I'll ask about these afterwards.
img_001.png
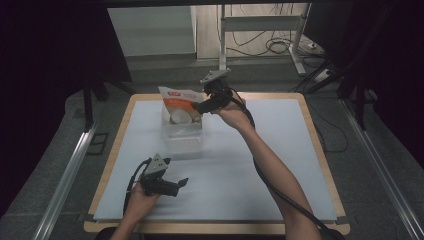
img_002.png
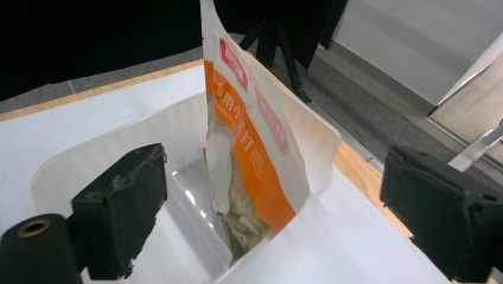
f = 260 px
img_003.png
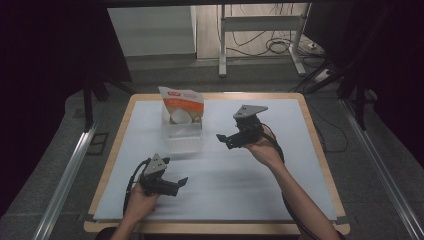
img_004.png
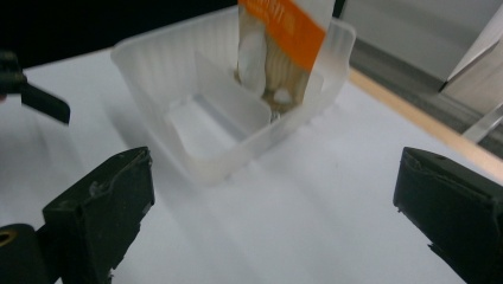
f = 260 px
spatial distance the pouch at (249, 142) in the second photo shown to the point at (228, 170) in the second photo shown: 45mm
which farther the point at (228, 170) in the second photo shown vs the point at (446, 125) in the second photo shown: The point at (446, 125) in the second photo shown
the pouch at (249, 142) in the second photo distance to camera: 182mm
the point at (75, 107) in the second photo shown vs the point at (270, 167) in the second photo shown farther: The point at (75, 107) in the second photo shown
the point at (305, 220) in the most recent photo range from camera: 235mm
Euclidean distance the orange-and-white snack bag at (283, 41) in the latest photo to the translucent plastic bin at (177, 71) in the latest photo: 135mm
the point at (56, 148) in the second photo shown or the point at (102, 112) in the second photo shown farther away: The point at (102, 112) in the second photo shown
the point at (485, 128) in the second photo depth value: 1416mm
